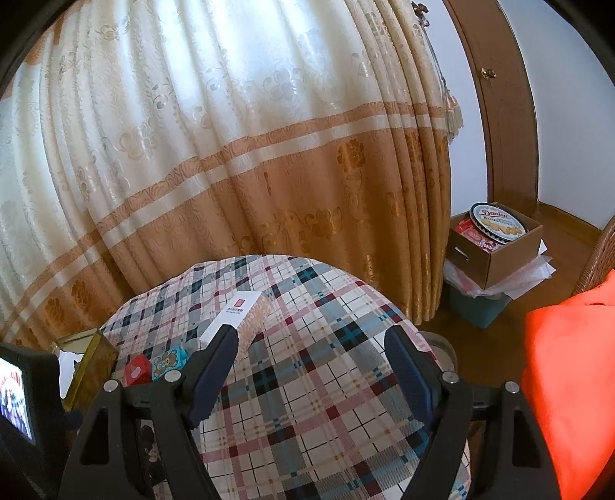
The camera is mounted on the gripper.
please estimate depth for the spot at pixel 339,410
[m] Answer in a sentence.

The spot at pixel 339,410 appears at a camera distance of 0.138 m.

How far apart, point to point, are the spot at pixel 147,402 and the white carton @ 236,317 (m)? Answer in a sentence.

As the crow flies, the spot at pixel 147,402 to the white carton @ 236,317 is 0.169 m.

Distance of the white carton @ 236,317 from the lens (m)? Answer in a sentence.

The distance between the lens and the white carton @ 236,317 is 0.222 m.

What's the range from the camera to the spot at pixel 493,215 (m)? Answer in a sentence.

The spot at pixel 493,215 appears at a camera distance of 0.688 m.

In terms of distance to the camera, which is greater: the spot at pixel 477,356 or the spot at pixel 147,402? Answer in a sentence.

Comparing the spot at pixel 477,356 with the spot at pixel 147,402, the object at greater depth is the spot at pixel 477,356.

